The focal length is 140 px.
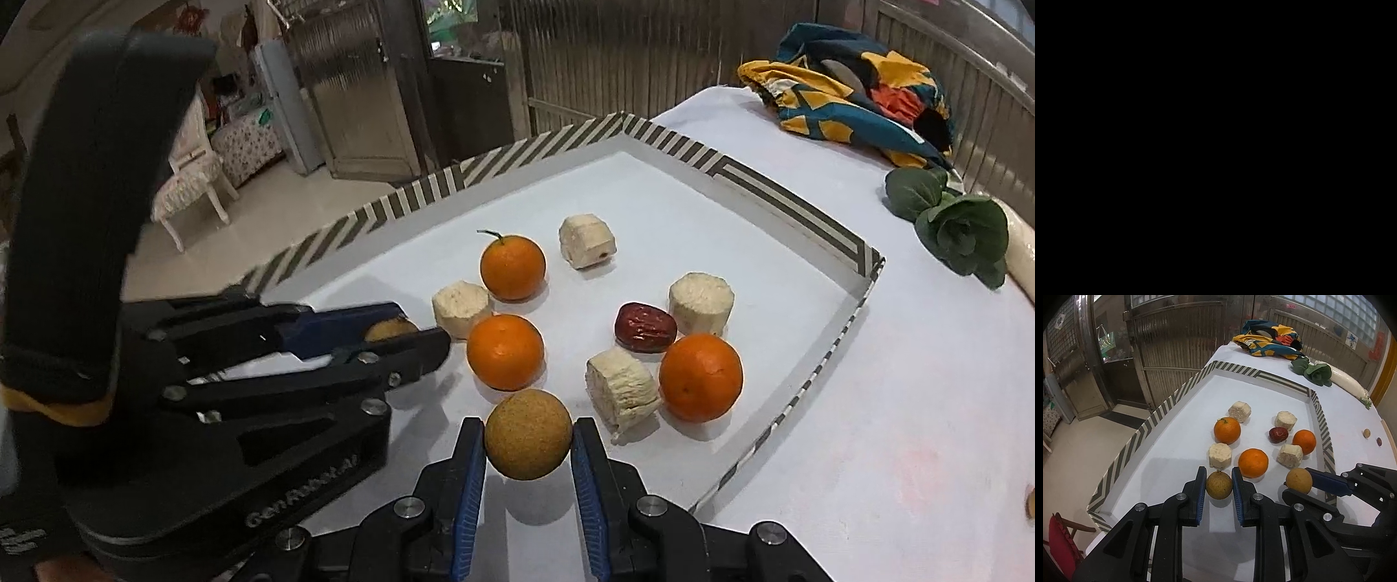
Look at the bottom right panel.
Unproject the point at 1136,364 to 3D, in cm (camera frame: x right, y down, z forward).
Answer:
(-62.9, -57.3, 79.9)

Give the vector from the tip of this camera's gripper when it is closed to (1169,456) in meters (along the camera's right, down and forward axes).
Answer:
(-0.059, -0.014, 0.025)

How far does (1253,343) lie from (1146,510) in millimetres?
520

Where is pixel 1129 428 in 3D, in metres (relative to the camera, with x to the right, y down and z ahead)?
(-0.917, -0.112, 1.196)

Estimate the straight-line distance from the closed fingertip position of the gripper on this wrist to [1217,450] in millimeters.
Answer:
28

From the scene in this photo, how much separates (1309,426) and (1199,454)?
190 millimetres

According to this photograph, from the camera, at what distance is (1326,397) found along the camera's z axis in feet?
0.910

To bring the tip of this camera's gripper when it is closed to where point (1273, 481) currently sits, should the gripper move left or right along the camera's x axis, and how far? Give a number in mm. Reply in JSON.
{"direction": "right", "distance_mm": 64}

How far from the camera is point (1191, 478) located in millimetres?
140

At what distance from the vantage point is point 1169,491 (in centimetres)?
13.0

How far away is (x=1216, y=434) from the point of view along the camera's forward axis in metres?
0.155

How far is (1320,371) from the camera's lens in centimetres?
31.8

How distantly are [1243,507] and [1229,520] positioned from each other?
2.26 inches

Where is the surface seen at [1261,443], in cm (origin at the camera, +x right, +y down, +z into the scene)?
(5.7, 0.6, 17.3)

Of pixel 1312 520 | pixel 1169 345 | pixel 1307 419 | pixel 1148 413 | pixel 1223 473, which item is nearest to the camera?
pixel 1312 520

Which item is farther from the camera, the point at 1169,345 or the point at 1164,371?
the point at 1164,371

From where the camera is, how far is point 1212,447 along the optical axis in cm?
14.8

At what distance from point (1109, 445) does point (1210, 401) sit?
1377mm

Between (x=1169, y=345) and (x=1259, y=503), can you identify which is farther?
(x=1169, y=345)

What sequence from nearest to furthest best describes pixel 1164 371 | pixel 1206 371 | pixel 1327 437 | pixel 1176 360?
pixel 1327 437 → pixel 1206 371 → pixel 1176 360 → pixel 1164 371

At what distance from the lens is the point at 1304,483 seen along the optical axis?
0.096m

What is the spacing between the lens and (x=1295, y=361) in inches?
13.10

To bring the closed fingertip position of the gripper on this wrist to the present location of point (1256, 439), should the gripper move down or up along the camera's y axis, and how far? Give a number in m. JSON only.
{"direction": "up", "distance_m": 0.034}

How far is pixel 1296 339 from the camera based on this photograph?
0.390 metres

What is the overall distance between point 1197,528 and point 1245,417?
0.147 meters

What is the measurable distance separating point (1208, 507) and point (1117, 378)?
5.495ft

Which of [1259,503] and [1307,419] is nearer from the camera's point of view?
[1259,503]
